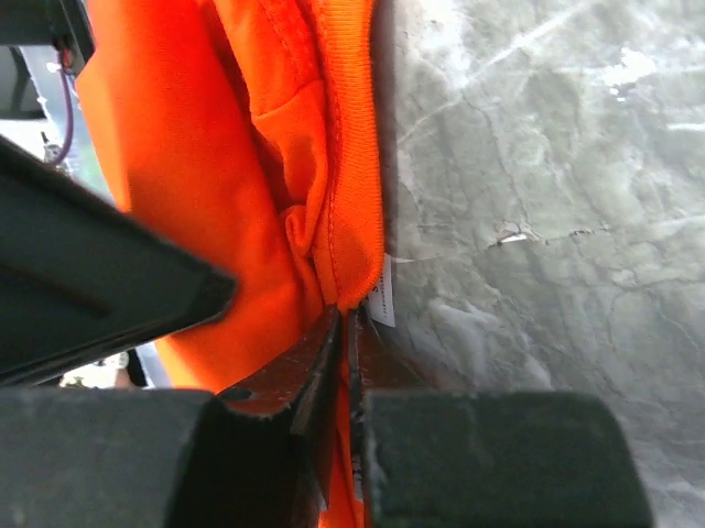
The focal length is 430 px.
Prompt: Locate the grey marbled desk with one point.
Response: column 539, row 165

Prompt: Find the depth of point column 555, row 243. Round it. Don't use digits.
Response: Nine centimetres

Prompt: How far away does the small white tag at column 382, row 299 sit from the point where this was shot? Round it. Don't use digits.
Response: Fourteen centimetres

